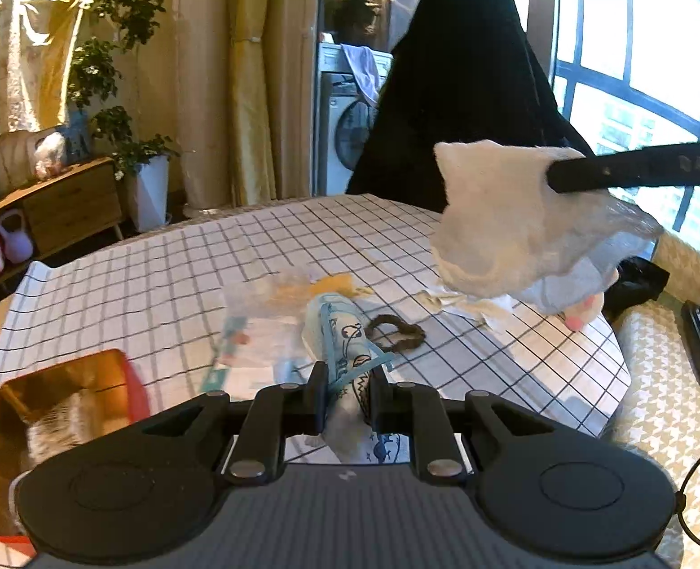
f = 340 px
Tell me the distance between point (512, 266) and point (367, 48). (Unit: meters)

roughly 2.08 m

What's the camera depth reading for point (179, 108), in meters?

roughly 1.41 m

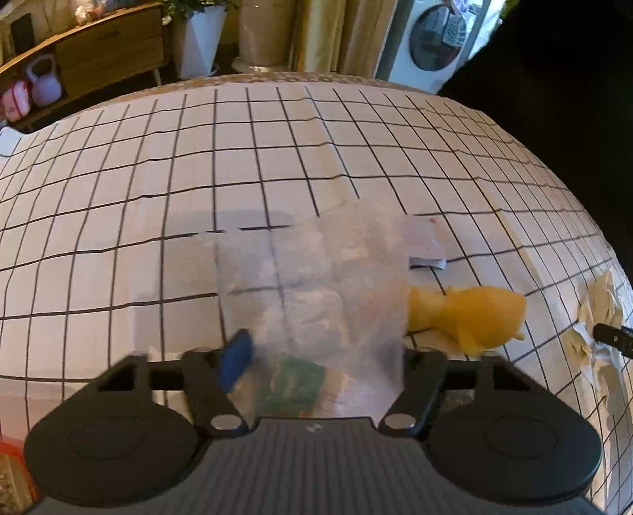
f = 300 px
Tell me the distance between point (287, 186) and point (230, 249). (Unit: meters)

roughly 0.07 m

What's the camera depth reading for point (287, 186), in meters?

roughly 0.23 m

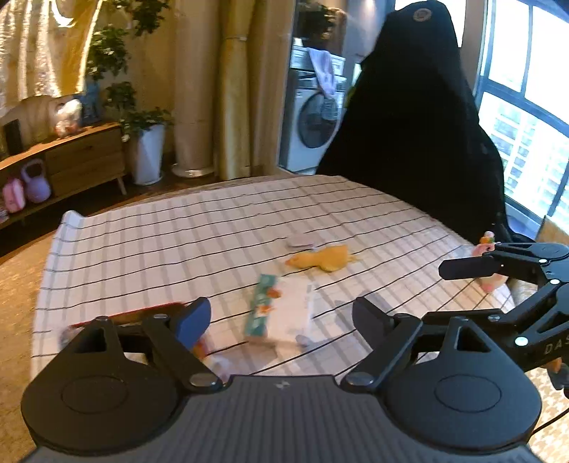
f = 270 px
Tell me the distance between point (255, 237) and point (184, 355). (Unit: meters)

roughly 0.45 m

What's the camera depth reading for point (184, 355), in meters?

roughly 0.07 m

